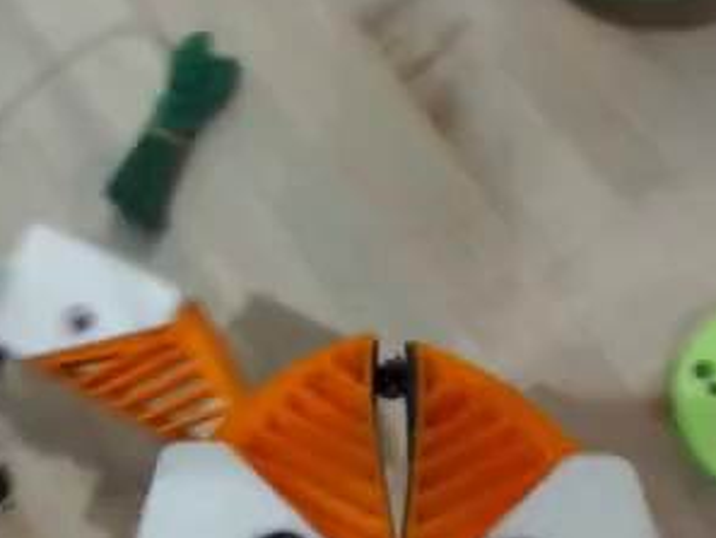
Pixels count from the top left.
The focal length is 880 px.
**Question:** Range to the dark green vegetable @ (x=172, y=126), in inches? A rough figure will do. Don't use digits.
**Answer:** Seventeen inches

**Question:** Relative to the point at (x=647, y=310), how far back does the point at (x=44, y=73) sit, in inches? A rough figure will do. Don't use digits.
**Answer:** Three inches

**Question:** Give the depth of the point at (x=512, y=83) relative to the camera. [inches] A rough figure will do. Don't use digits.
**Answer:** Seventeen inches

